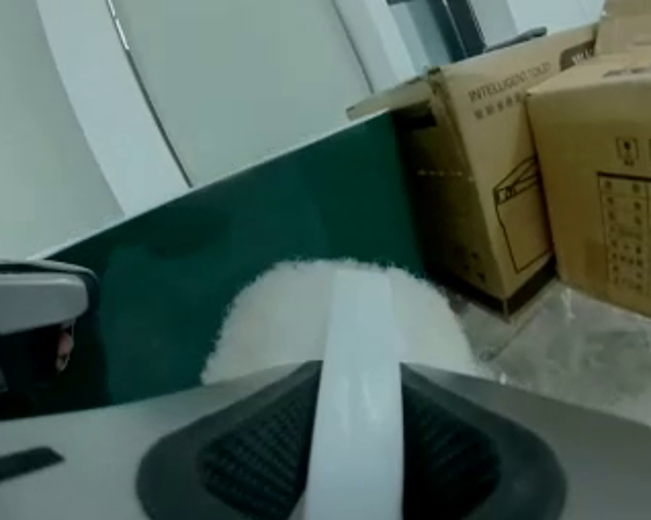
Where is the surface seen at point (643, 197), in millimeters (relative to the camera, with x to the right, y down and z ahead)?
(468, -73, 313)

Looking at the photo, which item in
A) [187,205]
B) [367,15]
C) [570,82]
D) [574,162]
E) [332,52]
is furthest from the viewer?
[332,52]

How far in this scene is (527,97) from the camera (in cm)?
43.3

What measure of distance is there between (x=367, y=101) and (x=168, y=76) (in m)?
0.675

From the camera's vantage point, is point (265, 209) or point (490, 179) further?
point (490, 179)

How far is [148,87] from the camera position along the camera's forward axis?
84.5 centimetres

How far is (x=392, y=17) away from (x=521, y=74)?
73.2cm

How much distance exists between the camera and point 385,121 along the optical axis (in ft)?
1.543

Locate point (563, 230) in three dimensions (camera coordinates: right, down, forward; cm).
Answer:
(47.8, -4.5, 51.5)

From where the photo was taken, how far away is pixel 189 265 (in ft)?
1.114

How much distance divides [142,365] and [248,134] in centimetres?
86.6

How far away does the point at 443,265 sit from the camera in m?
0.773

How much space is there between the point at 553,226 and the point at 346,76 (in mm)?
915

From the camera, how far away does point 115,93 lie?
73.4 cm

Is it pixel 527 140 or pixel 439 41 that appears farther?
pixel 439 41

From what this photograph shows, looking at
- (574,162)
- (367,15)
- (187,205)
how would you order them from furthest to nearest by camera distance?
(367,15) > (574,162) > (187,205)

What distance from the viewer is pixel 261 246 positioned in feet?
1.262

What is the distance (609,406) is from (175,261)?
2.132 ft

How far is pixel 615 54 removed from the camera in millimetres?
390

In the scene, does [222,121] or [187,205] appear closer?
[187,205]

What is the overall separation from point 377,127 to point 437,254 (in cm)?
43.8

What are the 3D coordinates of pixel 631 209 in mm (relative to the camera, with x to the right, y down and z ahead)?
(475, -59, 344)

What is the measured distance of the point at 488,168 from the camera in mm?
476
